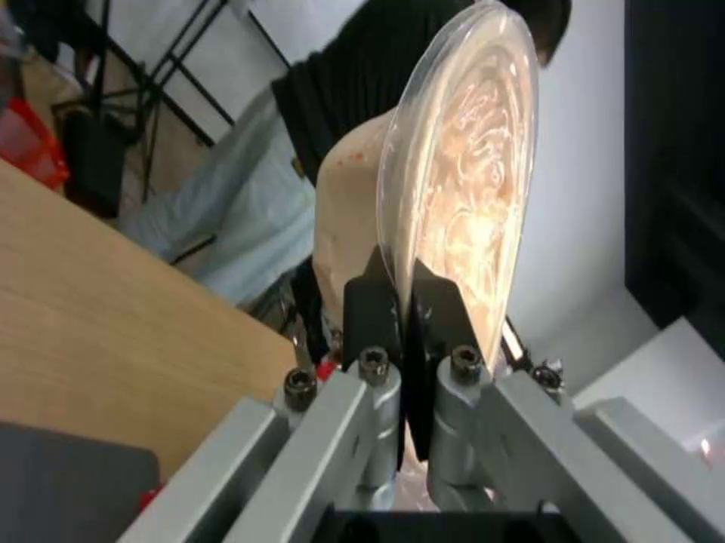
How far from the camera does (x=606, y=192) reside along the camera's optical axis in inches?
146.20

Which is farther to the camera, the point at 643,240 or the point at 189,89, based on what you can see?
the point at 643,240

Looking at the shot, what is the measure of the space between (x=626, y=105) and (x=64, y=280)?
3899 millimetres

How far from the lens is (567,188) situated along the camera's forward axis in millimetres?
3631

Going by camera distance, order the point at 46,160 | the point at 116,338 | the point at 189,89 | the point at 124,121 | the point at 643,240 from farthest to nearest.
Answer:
1. the point at 643,240
2. the point at 189,89
3. the point at 124,121
4. the point at 46,160
5. the point at 116,338

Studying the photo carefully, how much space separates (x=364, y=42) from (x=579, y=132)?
10.238 feet

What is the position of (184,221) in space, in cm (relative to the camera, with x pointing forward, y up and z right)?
(128.7, 13.8, -62.4)

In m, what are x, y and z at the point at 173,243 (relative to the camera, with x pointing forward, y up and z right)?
(1.325, 0.083, -0.684)

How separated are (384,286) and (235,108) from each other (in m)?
2.837

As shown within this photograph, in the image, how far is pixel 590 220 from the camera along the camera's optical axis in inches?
150.93

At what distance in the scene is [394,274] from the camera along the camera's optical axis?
0.127 meters

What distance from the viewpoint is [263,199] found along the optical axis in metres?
1.106

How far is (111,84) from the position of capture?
2053mm

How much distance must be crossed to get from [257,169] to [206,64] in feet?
5.629

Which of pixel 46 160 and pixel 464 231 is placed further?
pixel 46 160

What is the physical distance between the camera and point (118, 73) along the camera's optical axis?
85.32 inches

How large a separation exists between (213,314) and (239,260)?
0.527 m

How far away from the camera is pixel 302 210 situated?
1.116m

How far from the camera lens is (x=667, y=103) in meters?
3.045

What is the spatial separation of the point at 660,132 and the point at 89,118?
4189 mm

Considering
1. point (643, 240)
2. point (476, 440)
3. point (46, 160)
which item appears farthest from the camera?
point (643, 240)

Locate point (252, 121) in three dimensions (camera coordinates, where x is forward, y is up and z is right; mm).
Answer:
(1130, 354, -337)

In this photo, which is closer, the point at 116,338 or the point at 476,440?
the point at 476,440
